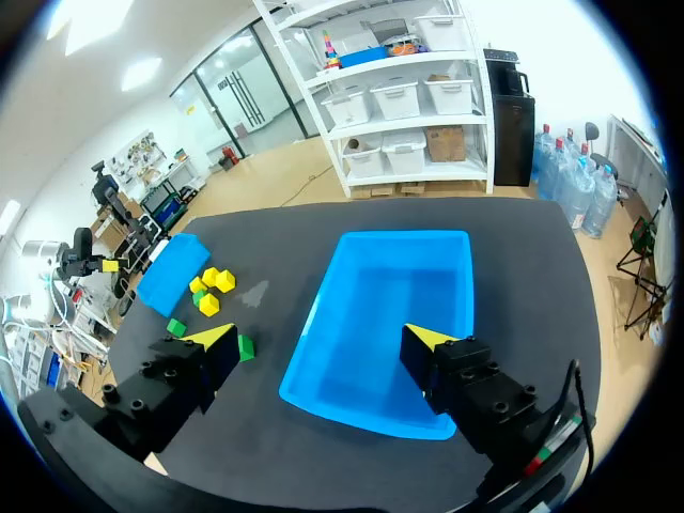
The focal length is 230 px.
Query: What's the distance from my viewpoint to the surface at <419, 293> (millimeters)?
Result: 281 mm
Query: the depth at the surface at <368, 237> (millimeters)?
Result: 295 mm
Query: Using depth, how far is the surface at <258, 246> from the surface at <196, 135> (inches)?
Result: 208.6 in
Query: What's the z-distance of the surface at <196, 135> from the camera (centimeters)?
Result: 408.7 cm
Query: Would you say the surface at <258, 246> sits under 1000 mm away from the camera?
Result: Yep
